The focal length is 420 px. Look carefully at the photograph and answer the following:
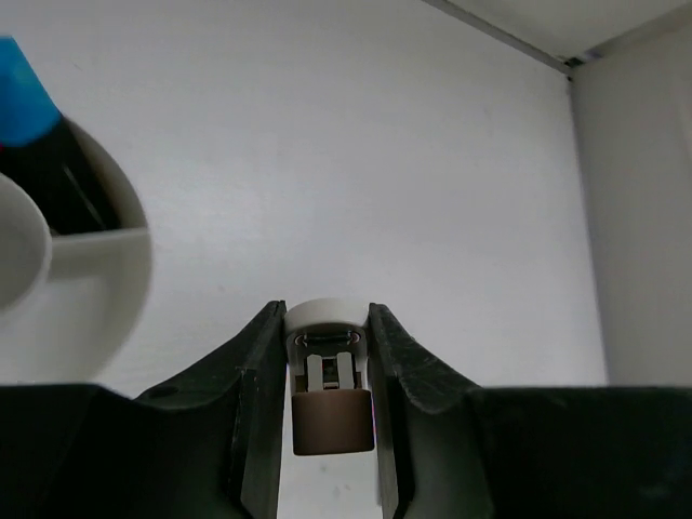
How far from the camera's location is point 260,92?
35.6 cm

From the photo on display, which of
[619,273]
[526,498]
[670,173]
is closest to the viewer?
[526,498]

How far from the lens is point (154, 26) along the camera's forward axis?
308 mm

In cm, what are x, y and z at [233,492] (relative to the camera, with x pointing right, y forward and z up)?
(-1.9, 6.9, -3.7)

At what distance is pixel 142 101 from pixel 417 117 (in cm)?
28.9

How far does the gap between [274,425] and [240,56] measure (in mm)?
337

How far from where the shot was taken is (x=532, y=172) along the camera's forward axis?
0.61 metres

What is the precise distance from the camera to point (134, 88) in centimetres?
29.5

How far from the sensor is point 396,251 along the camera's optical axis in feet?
1.41

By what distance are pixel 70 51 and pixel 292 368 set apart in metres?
0.28

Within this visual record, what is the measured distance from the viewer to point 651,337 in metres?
0.71

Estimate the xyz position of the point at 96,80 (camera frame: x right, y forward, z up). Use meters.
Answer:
(-0.169, 0.281, 0.124)

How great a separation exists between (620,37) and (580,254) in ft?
1.26

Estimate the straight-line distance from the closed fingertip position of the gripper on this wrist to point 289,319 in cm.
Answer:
2.7

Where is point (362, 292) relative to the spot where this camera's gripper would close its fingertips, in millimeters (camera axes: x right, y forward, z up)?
(19, 248, -9)

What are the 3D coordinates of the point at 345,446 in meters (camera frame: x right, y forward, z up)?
(-0.001, 0.106, -0.045)

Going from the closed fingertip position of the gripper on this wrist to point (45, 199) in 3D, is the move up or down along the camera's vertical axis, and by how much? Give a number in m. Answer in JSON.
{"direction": "up", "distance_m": 0.046}

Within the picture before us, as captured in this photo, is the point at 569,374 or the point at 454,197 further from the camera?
the point at 569,374

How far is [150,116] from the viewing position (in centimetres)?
30.0

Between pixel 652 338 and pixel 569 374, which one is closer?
pixel 569 374

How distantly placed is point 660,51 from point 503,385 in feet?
2.11

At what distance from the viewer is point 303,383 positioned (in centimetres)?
12.0

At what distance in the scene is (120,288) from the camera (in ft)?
0.67

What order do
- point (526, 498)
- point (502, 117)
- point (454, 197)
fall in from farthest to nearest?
point (502, 117) > point (454, 197) > point (526, 498)

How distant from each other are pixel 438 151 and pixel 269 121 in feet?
0.71

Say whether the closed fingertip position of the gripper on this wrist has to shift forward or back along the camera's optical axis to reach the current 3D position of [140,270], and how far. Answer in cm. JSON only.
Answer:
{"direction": "forward", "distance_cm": 5.4}
